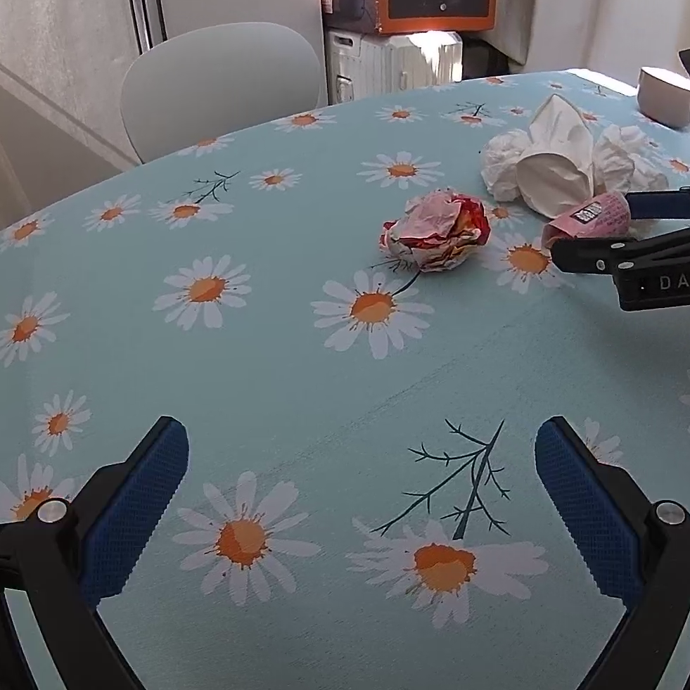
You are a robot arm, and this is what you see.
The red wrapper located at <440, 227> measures 56 millimetres across.
